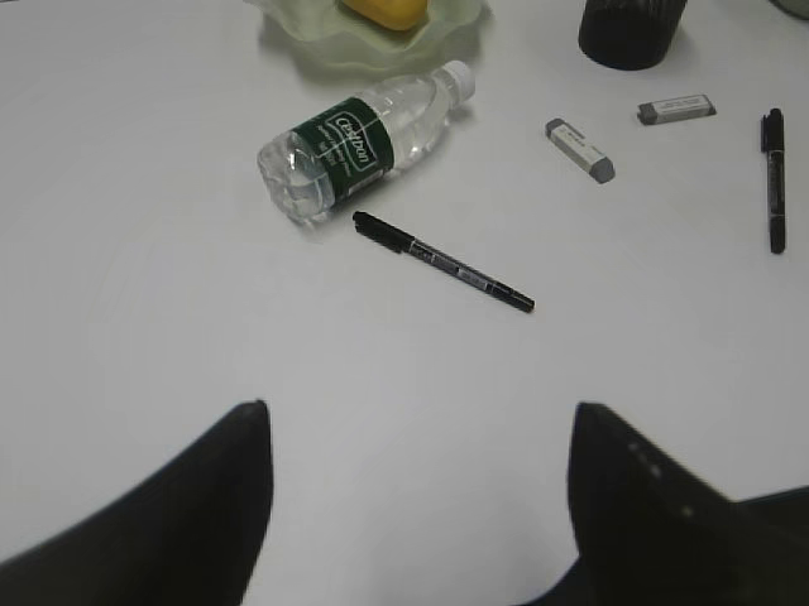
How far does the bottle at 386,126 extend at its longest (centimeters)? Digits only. 17.5
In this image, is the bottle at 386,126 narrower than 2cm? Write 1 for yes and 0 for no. 0
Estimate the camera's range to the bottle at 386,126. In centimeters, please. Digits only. 43.0
